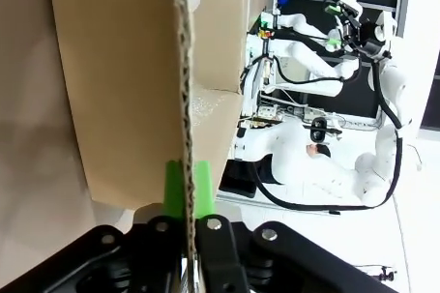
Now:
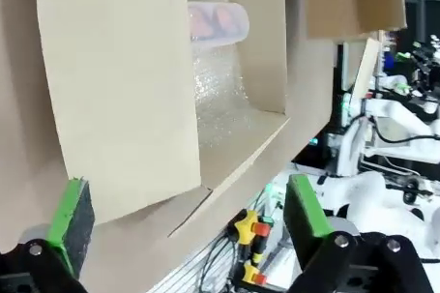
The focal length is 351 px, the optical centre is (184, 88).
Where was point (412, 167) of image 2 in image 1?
[308, 99]
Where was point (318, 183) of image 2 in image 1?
[238, 136]
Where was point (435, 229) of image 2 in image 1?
[361, 177]
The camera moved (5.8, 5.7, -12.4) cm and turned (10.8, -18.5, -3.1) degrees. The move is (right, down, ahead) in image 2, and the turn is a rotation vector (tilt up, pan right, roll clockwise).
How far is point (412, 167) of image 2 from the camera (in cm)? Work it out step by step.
Match in image 1: (308, 99)
Lens distortion: too large to triangulate
Estimated depth ≈ 449.4 cm
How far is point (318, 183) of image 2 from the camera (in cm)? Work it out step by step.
Match in image 1: (238, 136)
Lens distortion: too large to triangulate
Estimated depth ≈ 110.1 cm
